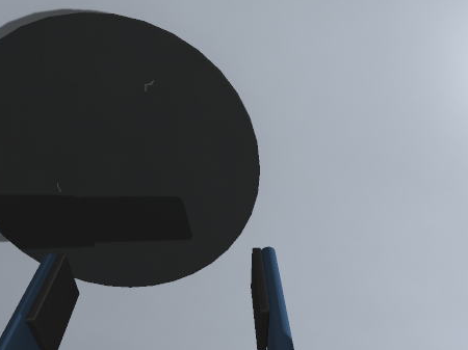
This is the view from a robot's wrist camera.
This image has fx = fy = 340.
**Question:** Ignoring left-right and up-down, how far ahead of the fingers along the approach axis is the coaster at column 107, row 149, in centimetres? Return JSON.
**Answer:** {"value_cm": 2.8}

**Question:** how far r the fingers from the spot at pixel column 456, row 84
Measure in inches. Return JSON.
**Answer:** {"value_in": 4.1}

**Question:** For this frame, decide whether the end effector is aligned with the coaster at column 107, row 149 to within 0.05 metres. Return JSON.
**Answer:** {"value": true}

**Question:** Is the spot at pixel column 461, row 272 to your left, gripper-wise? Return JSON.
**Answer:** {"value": false}

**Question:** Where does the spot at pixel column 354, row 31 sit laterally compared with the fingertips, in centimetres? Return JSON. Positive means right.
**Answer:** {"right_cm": 5.7}

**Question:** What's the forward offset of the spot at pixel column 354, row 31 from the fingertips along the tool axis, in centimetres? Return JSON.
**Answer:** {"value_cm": 3.1}

